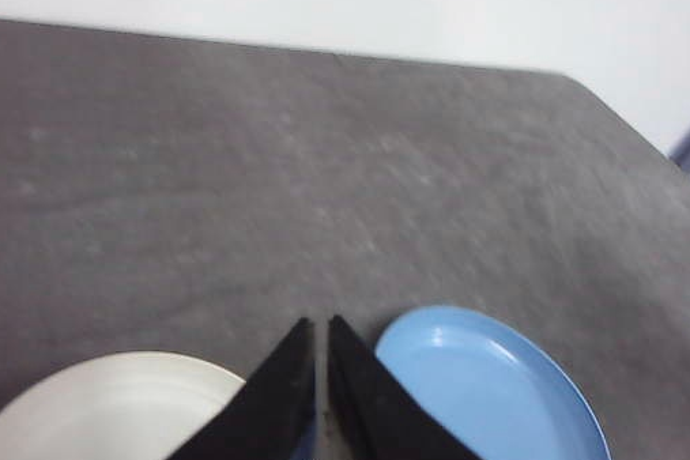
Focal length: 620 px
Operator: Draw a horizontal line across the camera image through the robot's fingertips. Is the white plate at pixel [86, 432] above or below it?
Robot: below
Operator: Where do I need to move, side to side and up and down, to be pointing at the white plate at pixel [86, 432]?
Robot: 14.4 centimeters left, 20.1 centimeters down
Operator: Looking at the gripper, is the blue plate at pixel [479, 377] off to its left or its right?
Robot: right
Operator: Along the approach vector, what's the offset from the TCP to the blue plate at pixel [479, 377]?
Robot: 32.4 centimeters
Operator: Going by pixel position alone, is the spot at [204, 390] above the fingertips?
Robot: no
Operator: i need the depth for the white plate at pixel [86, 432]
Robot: 37.8 centimeters
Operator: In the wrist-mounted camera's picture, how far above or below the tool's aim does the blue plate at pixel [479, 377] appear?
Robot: 25.9 centimeters down
